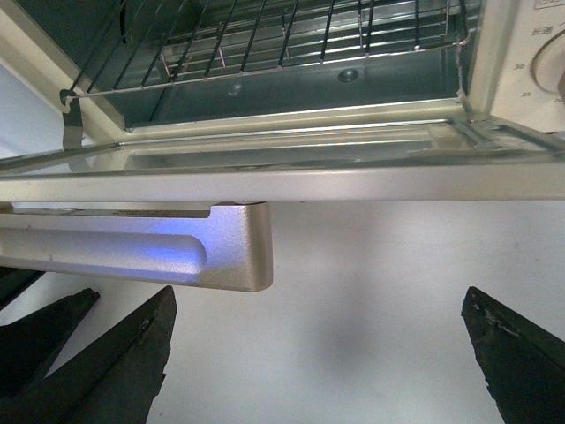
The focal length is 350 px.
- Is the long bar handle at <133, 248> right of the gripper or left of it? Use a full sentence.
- The side of the gripper that the long bar handle at <133, 248> is on is the left.
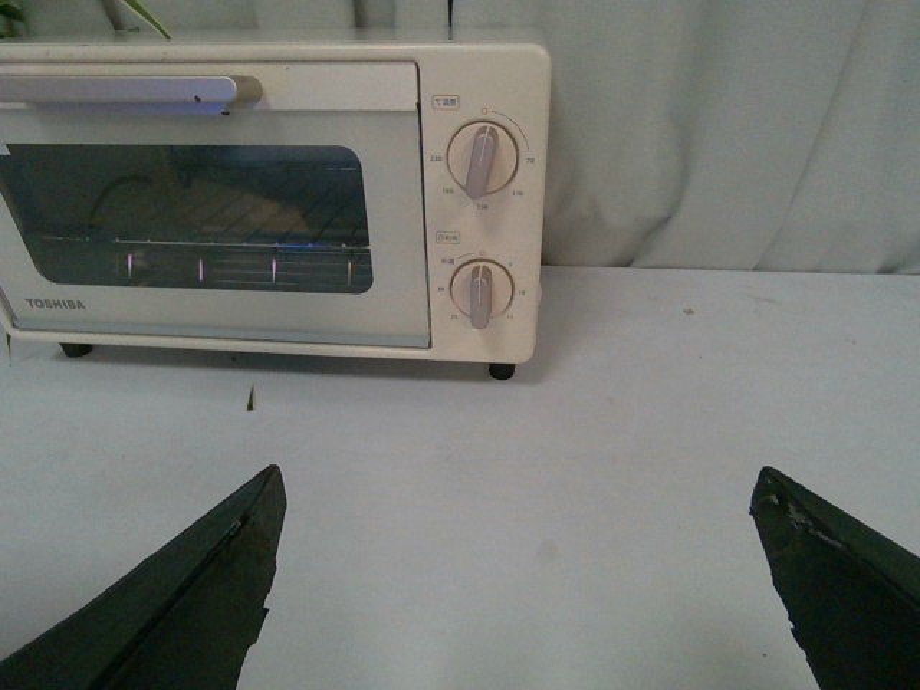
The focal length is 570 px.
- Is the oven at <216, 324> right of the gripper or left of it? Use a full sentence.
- The side of the gripper that the oven at <216, 324> is on is the left.
